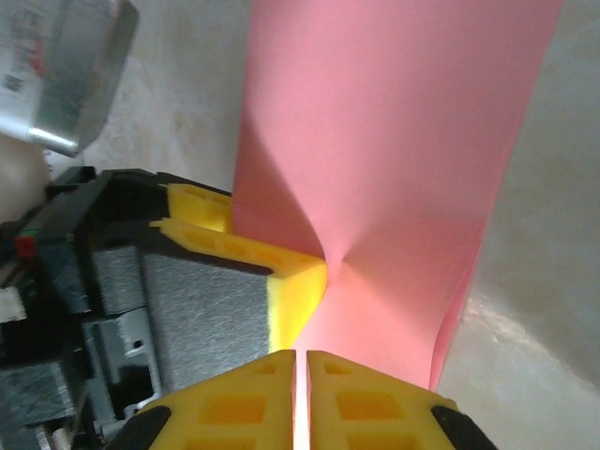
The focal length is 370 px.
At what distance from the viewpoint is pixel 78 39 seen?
0.089m

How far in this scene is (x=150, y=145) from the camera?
11.58 inches

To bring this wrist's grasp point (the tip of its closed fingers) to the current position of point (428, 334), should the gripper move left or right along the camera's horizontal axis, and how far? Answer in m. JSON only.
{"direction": "right", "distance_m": 0.041}

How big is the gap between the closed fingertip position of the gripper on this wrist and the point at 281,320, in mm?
23

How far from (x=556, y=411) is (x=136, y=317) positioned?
0.113 m

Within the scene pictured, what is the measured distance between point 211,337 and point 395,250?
64 millimetres

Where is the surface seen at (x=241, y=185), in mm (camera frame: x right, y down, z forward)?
(-23, -17, 146)

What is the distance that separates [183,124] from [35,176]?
126mm

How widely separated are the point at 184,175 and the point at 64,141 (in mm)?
159

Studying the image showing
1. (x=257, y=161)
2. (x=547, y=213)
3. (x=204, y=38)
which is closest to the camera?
(x=547, y=213)

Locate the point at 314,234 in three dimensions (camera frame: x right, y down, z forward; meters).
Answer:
(0.006, 0.002, 0.142)

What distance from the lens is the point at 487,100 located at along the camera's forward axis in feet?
0.298

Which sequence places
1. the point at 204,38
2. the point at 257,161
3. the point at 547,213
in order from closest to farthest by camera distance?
the point at 547,213 → the point at 257,161 → the point at 204,38

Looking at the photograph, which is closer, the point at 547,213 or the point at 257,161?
the point at 547,213

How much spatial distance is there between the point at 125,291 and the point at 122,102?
0.293 m

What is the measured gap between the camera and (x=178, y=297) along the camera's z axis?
10.2 cm

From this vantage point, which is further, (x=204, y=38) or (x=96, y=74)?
(x=204, y=38)

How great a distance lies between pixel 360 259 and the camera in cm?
13.4

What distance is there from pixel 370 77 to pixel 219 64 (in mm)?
102

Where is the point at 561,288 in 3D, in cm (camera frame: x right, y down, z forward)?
(6.2, 1.4, 8.6)

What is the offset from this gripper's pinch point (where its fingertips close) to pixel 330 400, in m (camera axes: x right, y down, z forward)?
(0.005, -0.005, -0.028)

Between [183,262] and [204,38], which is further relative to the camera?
[204,38]

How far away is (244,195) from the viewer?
146mm

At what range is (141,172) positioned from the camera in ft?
0.497

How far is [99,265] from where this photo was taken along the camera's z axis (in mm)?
97

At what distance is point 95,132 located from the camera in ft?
0.355

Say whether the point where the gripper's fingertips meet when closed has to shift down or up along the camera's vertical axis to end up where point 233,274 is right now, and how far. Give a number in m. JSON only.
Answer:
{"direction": "up", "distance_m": 0.023}
